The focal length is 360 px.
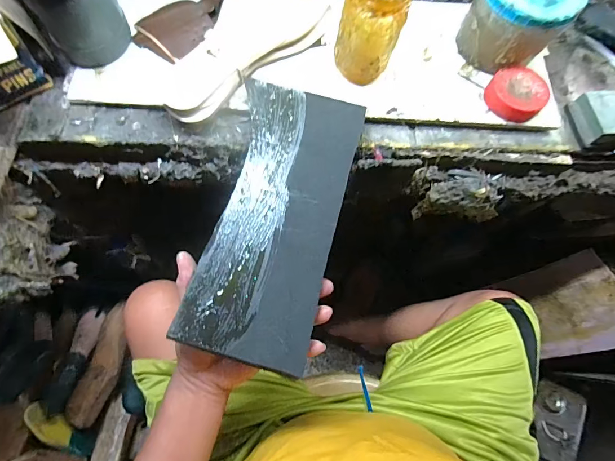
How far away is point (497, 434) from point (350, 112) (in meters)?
0.453

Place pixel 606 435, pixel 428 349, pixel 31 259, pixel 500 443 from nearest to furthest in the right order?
pixel 31 259, pixel 500 443, pixel 428 349, pixel 606 435

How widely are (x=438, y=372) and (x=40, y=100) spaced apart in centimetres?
67.4

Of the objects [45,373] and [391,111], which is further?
[45,373]

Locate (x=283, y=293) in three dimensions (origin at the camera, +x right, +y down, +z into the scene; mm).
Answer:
(-25, 62, 352)

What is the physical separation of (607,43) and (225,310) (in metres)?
0.597

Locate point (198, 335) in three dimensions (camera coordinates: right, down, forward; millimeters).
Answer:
(-103, 98, 325)

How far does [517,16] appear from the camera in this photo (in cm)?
40.7

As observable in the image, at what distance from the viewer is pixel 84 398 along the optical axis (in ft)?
2.231

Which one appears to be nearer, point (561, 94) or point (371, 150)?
point (371, 150)

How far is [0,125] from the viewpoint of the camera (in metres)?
0.394

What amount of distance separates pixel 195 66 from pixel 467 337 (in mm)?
558

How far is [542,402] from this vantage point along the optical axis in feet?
2.700

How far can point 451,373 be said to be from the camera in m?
0.575

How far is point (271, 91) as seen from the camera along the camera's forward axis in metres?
0.412

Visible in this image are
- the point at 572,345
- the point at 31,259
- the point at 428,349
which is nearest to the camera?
the point at 31,259

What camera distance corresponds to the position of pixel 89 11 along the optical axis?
375mm

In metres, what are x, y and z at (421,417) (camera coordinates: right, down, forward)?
(0.147, 0.246, 0.486)

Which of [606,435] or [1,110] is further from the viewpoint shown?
[606,435]

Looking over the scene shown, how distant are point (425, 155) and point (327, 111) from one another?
13.5cm

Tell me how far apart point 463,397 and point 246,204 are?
1.446 ft

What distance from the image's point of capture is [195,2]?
45.2 centimetres

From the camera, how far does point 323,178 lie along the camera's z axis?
0.393 m
